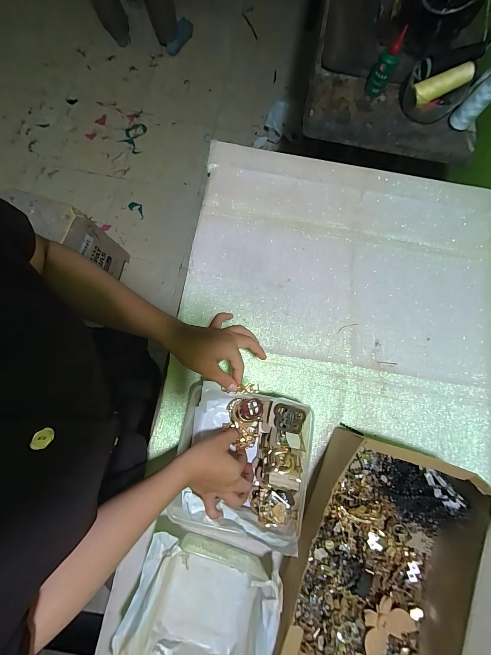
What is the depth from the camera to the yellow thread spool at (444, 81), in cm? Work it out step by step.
Opposite edges: (414, 97), (475, 69)
Actual size across the view ≈ 13.7 cm
Size in the image = √((475 - 414)² + (97 - 69)²) = 67 px
Focal length ≈ 280 px
Depth = focal length · actual size / size in the image = 280 · 13.7 / 67 = 57.3 cm
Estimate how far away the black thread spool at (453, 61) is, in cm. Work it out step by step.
Opposite edges: (412, 72), (486, 47)
Actual size across the view ≈ 15.8 cm
Size in the image = √((486 - 412)² + (72 - 47)²) = 78 px
Depth = focal length · actual size / size in the image = 280 · 15.8 / 78 = 56.7 cm
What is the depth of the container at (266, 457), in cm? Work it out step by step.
Opposite edges: (257, 391), (228, 544)
Actual size across the view ≈ 24.4 cm
Size in the image = √((257 - 228)² + (544 - 391)²) = 156 px
Depth = focal length · actual size / size in the image = 280 · 24.4 / 156 = 43.8 cm
